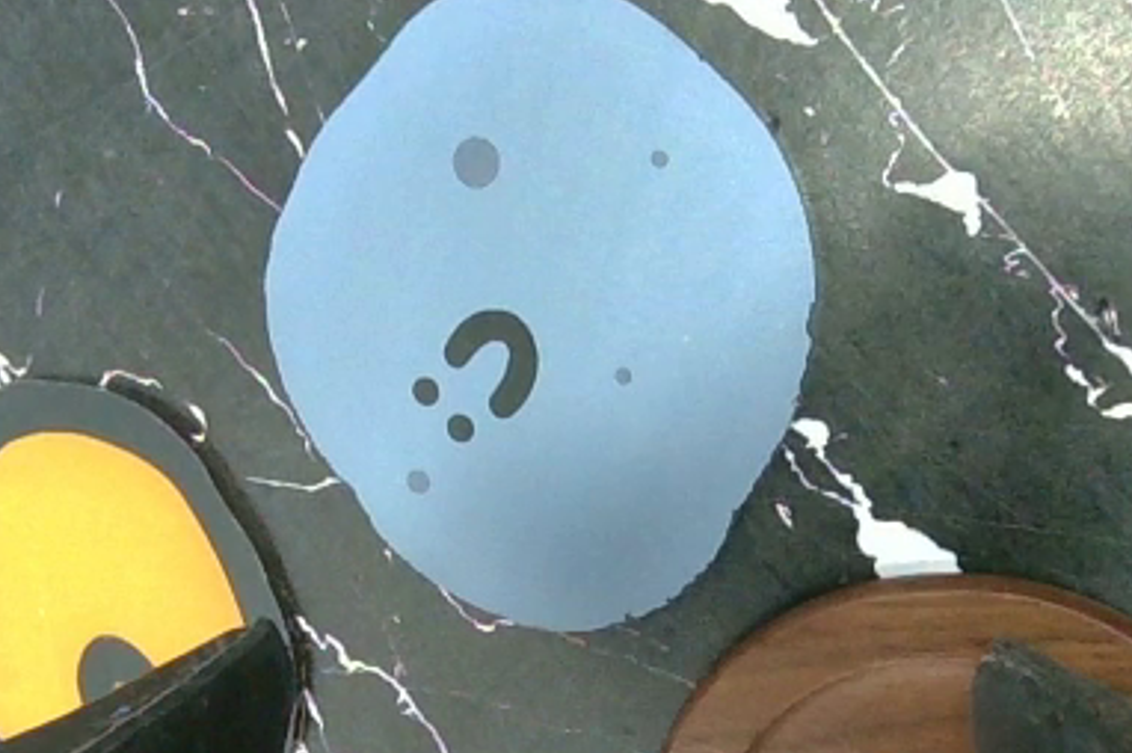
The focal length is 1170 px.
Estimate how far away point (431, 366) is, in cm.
17.1
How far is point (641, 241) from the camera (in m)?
0.16
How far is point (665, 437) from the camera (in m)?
0.16
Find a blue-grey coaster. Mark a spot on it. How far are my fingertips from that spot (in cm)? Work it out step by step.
Where the fingertips would meet: pixel (625, 668), depth ≈ 14.9 cm
Blue-grey coaster: pixel (543, 294), depth ≈ 16.3 cm
Forward = object depth - fingertip depth = 16.3 - 14.9 = 1.4 cm
Right of the fingertips ≈ -1.2 cm
Down from the fingertips ≈ -5.0 cm
Total distance = sqrt(forward^2 + right^2 + down^2) = sqrt(1.4^2 + (-1.2)^2 + (-5.0)^2) = 5.3 cm
